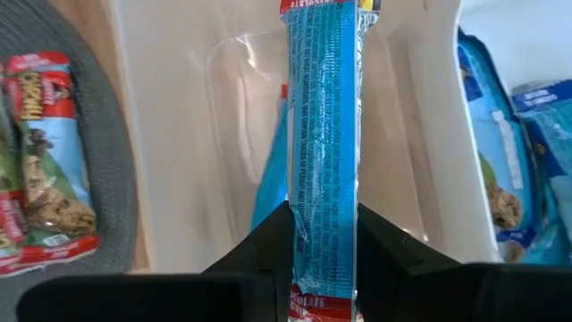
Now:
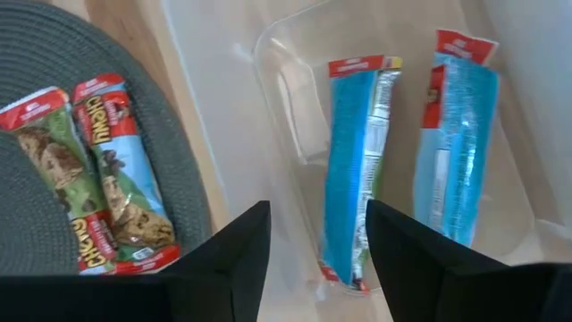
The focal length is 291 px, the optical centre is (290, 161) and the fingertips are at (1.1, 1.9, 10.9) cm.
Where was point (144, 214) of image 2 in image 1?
[65, 199]
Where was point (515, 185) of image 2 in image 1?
[414, 216]
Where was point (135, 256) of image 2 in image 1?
[46, 242]
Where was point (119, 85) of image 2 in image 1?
[62, 65]
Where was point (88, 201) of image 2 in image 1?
[3, 178]
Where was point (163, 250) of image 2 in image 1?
[79, 240]
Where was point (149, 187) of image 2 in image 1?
[77, 173]
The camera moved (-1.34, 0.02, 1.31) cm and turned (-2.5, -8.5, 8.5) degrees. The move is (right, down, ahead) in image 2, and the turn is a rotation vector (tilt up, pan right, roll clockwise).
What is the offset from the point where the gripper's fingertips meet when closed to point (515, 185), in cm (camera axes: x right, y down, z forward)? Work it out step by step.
In image 1: (414, 216)
Lens distortion: small
Corrected for the turn = (414, 216) rotated by (2.5, 8.5, -8.5) degrees = (474, 183)
Disparity in x = 474 - 515 = -41 px
Pixels from centre = 474 - 290 = 184 px
Depth = (focal length * move right - pixels from centre * move ahead) / disparity = (291 * (-1.34) - 184 * 1.31) / (-41) = (-389.94 - 241.04) / (-41) = -630.98 / (-41) = 15.4 cm
Right of the camera = (x - centre x) * depth / focal length = (515 - 290) * 15.4 / 291 = 11.9 cm
Down from the camera = (y - centre y) * depth / focal length = (185 - 161) * 15.4 / 291 = 1.3 cm
From the fingertips = (right, down, depth) - fingertips = (11.9, 1.3, 15.4) - (1.1, 1.9, 10.9) = (10.8, -0.6, 4.5) cm
Between the fingers? no
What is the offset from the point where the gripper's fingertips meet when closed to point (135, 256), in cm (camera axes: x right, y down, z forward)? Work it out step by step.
In image 1: (46, 242)
Lens distortion: small
Corrected for the turn = (46, 242) rotated by (2.5, 8.5, -8.5) degrees = (126, 249)
Disparity in x = 126 - 135 = -9 px, too small to triangulate
Depth by eye: about 17.2 cm
Right of the camera: about -9.3 cm
Down from the camera: about 5.7 cm
From the fingertips = (right, down, depth) - fingertips = (-9.3, 5.7, 17.2) - (1.1, 1.9, 10.9) = (-10.4, 3.8, 6.3) cm
Between the fingers? no
